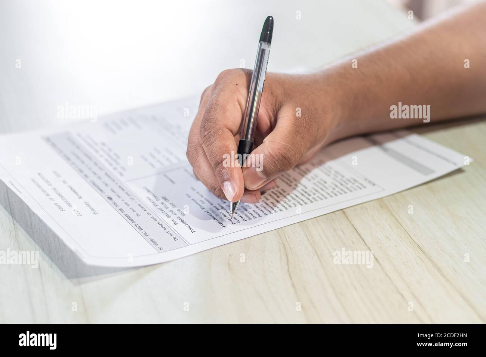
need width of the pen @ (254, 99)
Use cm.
0.8cm.
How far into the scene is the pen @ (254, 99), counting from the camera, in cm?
51.2cm.
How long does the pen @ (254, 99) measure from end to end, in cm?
13.8cm.
